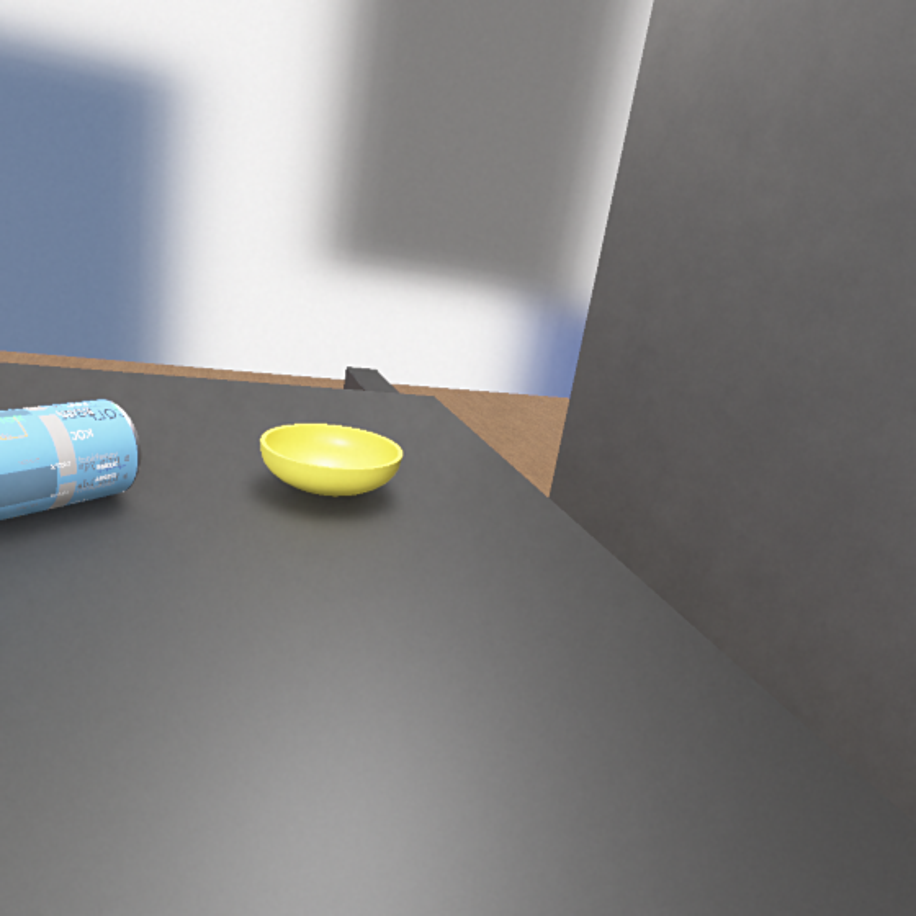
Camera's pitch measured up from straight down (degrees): 73
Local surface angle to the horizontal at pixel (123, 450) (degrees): 75
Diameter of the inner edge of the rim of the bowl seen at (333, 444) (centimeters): 8.6
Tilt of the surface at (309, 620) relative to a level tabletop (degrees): 0
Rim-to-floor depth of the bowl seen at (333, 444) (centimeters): 2.6
